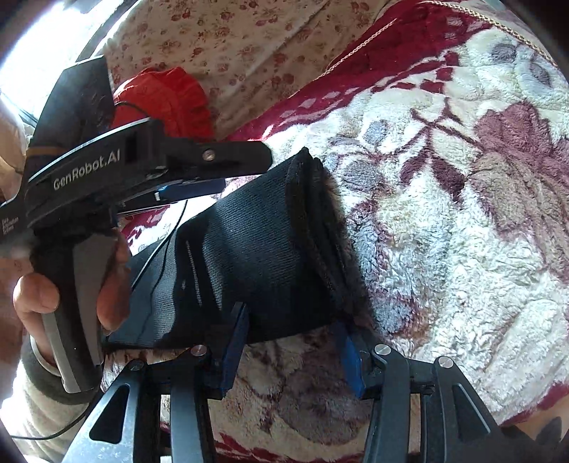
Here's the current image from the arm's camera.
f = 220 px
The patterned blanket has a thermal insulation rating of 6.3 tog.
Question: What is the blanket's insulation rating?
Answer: The blanket's insulation rating is 6.3 tog.

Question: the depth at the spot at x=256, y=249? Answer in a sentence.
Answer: It's 12.9 centimeters away.

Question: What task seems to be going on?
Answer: Someone seems to be using a hand-held gripper to handle or fold a dark cloth on a bed.

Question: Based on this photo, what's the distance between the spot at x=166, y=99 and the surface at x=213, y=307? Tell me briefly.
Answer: About 40.3 centimeters apart.

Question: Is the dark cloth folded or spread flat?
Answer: The dark cloth is folded over on itself.

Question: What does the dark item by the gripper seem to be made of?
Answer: Soft fabric

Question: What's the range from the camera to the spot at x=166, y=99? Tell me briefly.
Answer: Roughly 29.6 centimeters from the viewpoint.

